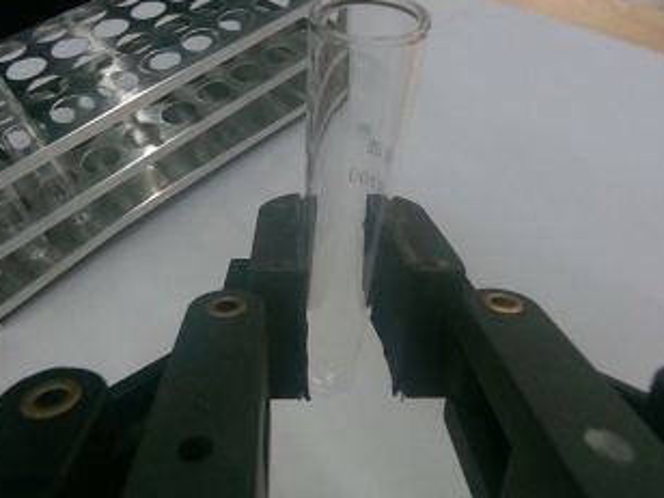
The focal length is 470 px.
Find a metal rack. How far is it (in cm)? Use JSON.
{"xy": [156, 78], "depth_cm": 21.1}
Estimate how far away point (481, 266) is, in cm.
22.3
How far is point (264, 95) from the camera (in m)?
0.277
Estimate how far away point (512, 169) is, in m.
0.259
